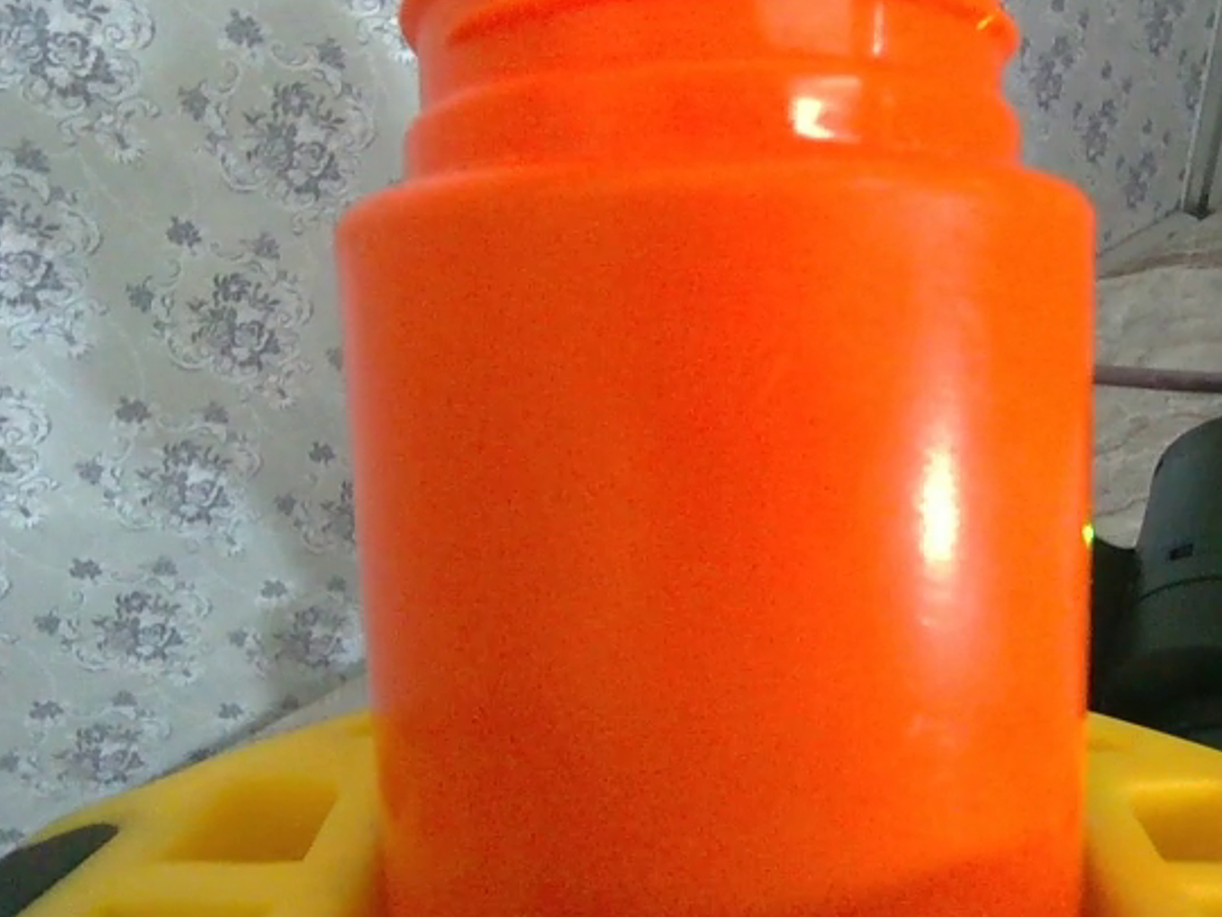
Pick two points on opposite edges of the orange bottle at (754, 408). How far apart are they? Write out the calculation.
Real size: about 4.9 cm
Edges: (351, 408), (1089, 408)
Size in pixels = 1089 - 351 = 738 px
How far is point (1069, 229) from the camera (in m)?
0.06
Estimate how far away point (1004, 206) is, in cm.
5.2
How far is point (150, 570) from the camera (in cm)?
43.4
